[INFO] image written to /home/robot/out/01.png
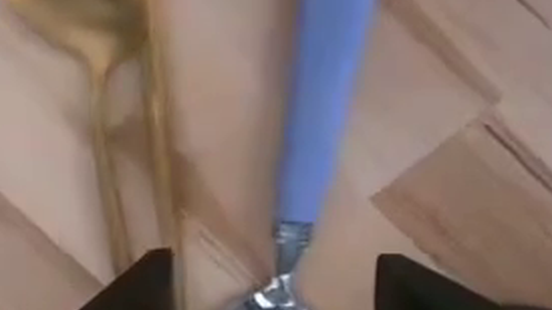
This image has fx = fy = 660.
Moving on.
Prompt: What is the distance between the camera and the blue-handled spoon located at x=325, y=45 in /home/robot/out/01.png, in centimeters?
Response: 16

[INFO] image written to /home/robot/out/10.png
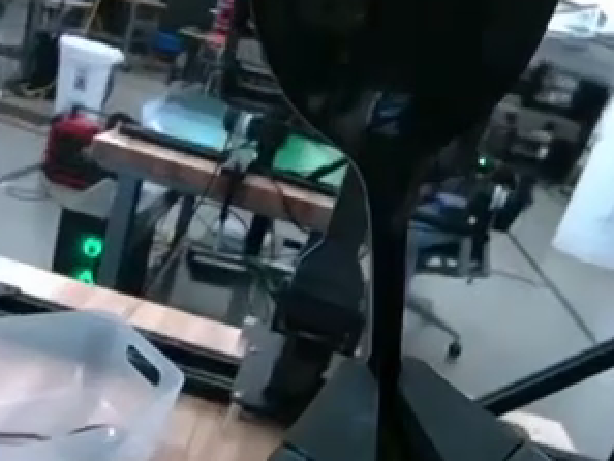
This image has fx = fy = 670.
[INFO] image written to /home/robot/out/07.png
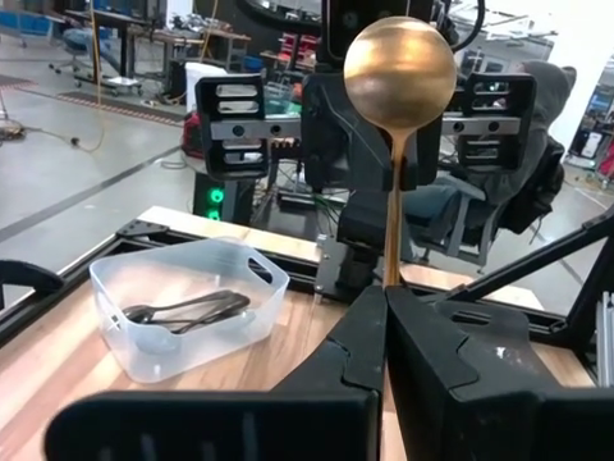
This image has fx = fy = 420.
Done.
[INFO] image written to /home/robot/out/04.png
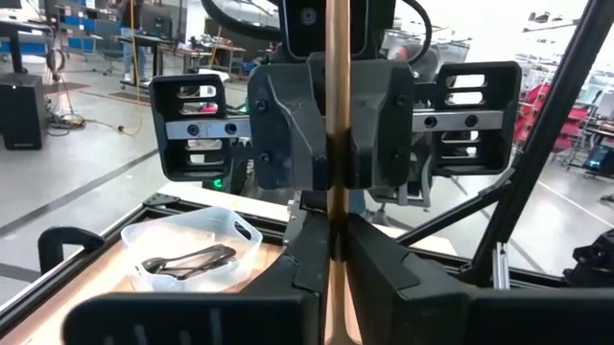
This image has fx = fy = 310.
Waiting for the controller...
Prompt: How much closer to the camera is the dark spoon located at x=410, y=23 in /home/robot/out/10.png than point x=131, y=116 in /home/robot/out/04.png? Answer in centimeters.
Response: 414

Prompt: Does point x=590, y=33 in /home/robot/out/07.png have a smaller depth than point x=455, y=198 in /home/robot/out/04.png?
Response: no

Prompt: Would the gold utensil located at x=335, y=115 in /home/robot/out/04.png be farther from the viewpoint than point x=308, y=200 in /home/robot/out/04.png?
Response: no

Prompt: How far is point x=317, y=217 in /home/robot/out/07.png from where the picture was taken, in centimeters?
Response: 271

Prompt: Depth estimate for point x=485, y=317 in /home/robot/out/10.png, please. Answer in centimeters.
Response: 362

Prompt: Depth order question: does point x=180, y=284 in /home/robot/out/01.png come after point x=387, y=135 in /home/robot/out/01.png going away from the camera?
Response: yes

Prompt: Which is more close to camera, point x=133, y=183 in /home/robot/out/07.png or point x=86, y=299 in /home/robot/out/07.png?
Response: point x=86, y=299 in /home/robot/out/07.png

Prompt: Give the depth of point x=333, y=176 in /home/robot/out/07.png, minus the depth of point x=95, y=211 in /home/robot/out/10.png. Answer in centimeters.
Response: -197

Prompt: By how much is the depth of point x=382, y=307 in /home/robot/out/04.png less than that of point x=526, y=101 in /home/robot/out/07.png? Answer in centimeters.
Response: 16

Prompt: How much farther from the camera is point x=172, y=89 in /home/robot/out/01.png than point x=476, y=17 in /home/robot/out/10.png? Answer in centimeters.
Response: 8

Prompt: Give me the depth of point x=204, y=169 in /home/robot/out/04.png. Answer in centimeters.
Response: 18

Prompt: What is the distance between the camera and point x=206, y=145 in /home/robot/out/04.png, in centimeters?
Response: 17

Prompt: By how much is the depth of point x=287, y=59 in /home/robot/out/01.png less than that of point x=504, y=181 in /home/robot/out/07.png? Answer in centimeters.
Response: 129

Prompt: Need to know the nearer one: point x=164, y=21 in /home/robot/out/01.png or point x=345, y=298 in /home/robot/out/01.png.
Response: point x=164, y=21 in /home/robot/out/01.png

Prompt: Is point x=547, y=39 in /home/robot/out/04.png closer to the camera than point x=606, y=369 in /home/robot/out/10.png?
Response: no

